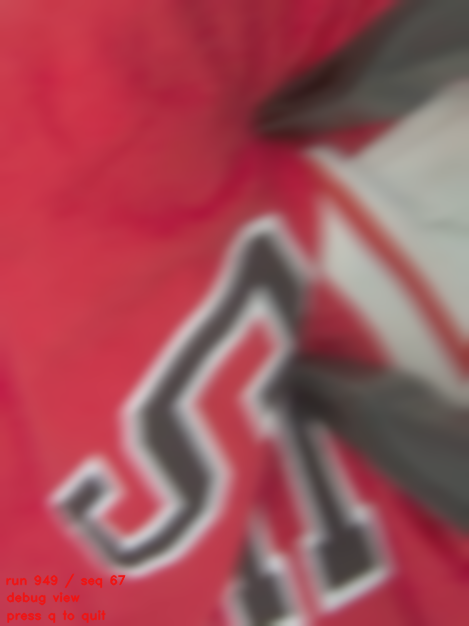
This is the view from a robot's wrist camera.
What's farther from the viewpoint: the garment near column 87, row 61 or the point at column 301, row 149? Probably the point at column 301, row 149.
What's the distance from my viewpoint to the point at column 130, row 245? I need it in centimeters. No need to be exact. 8 cm or so.
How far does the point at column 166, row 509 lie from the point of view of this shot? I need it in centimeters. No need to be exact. That's 8 cm.
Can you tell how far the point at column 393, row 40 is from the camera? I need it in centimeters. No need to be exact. Close to 7 cm.
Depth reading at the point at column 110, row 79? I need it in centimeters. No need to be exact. Estimated at 7 cm.
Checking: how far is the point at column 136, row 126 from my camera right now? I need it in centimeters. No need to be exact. Depth: 7 cm.
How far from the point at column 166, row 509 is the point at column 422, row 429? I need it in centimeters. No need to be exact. 4 cm or so.
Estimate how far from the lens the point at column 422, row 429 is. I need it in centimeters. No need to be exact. About 7 cm.
